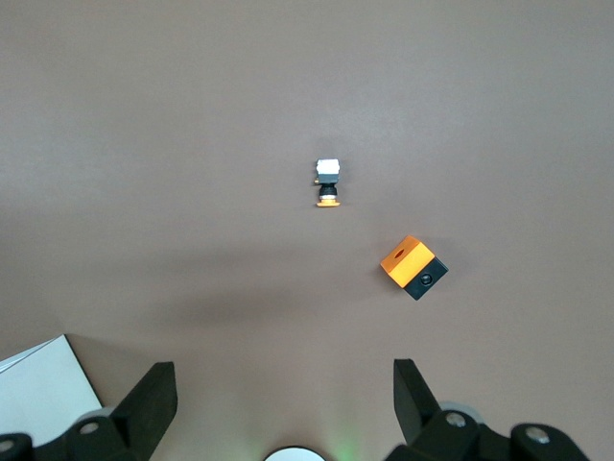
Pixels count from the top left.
1. So is the point at (548, 202) further from the camera than 40 centimeters, would you say? True or false?
true
2. Looking at this photo, what's the depth of the point at (289, 302) in centimeters? A rough figure will do.
66 centimeters
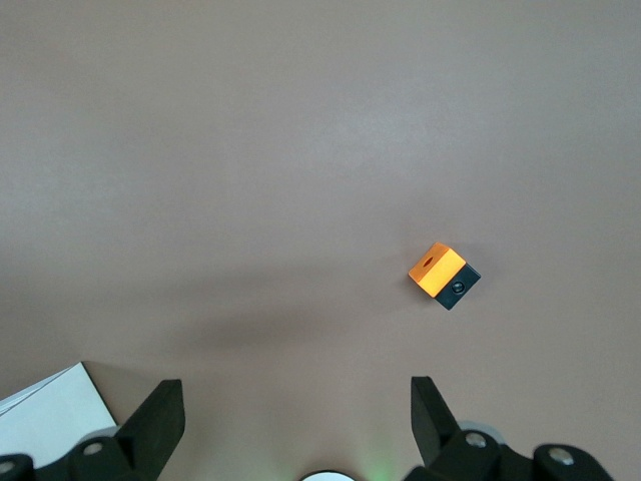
3. So is the point at (236, 140) further from the camera than 34 centimeters, would you say? True or false?
true
4. Looking at this photo, what's the depth of the point at (518, 428) in centimeters? A rough figure will do.
68 centimeters
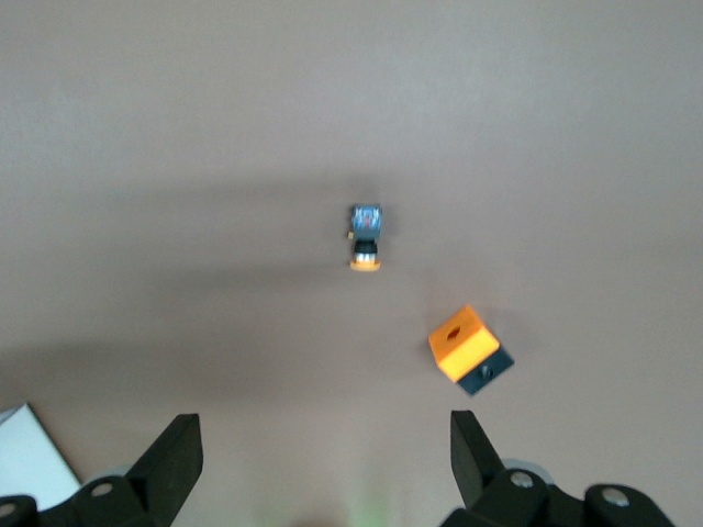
5. So is the point at (432, 492) further from the camera than 30 centimeters, would you say? True or false?
true
6. Looking at this photo, what's the depth of the point at (180, 356) in centimeters? A rough figure will do.
59 centimeters
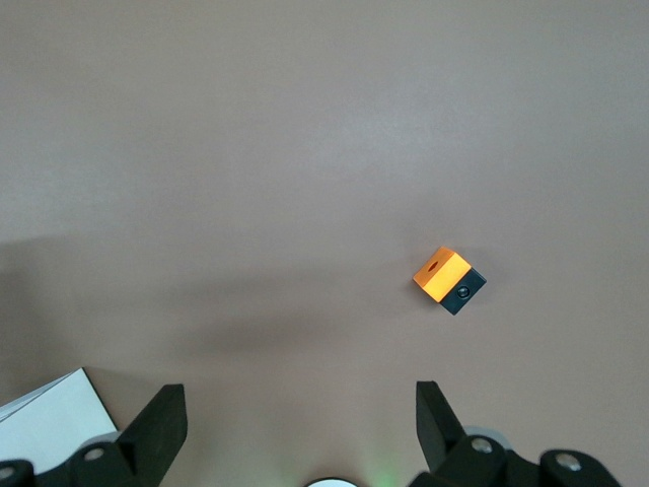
7. So is the point at (270, 174) further from the camera than 100 centimeters, would you say? True or false?
false
8. Looking at this photo, what's the depth of the point at (630, 55) in centimeters? A rough figure will do.
59 centimeters
